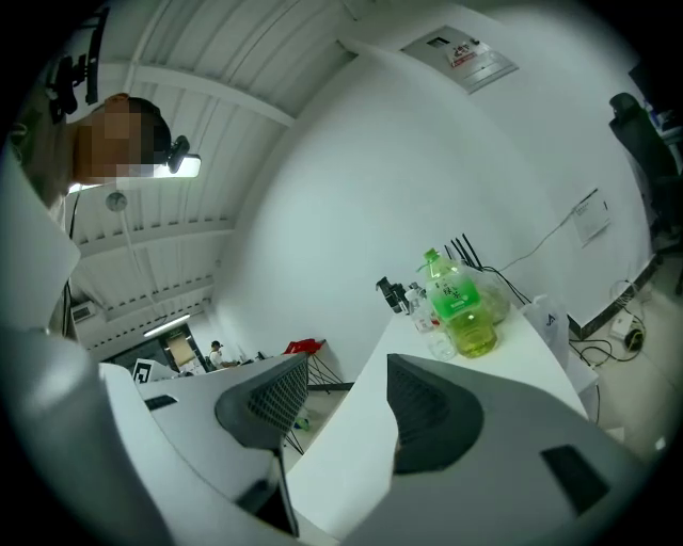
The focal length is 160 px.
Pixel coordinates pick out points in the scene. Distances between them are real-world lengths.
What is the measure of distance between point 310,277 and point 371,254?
66.8 cm

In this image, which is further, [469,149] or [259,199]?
[259,199]

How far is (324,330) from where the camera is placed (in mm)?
1621

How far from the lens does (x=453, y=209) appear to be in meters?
0.827

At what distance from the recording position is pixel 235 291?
247.9cm

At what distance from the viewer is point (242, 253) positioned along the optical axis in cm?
204.9

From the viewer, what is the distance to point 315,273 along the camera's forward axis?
148.3cm

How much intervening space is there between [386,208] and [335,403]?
2.209 m

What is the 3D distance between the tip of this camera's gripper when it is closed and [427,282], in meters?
0.326

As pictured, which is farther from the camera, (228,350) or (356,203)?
(228,350)

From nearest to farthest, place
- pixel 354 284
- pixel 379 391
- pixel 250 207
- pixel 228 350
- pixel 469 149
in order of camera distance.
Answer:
pixel 379 391 < pixel 469 149 < pixel 354 284 < pixel 250 207 < pixel 228 350

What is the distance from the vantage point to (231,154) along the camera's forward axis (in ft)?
4.009

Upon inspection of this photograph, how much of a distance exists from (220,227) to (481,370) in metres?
2.806

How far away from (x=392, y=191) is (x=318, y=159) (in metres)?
0.700

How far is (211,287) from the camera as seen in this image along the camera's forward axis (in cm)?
310.9

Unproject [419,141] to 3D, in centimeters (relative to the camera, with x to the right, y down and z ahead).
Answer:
(47.9, -86.1, 78.9)

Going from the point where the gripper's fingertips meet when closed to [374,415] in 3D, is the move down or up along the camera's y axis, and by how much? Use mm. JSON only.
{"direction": "down", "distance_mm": 329}

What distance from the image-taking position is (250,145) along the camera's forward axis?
1.274m

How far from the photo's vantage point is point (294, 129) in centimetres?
119.1

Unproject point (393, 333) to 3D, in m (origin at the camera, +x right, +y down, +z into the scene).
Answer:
(0.255, 0.299, 0.798)

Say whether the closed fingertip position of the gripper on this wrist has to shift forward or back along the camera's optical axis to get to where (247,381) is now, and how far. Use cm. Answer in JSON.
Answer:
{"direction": "back", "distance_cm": 4.3}

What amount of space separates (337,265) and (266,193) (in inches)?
45.84

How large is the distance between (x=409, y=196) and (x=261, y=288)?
6.483 ft

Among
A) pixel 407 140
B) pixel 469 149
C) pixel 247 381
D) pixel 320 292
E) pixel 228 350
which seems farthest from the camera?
pixel 228 350

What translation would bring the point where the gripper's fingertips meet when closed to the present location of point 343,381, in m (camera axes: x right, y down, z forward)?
(-0.012, 1.201, 1.615)

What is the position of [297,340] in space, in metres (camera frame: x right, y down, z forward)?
(-0.603, 0.820, 1.921)

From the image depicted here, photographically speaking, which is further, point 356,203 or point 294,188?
point 294,188
